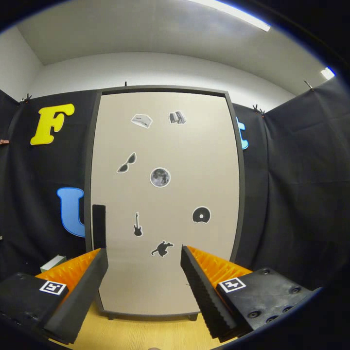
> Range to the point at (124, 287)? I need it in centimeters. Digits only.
31
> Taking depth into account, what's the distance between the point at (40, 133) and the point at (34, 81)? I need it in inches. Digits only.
34
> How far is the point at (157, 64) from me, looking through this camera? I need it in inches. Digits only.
44
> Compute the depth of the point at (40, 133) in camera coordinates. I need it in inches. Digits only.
30
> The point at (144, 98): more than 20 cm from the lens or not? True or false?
True
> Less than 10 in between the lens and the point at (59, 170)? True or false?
False
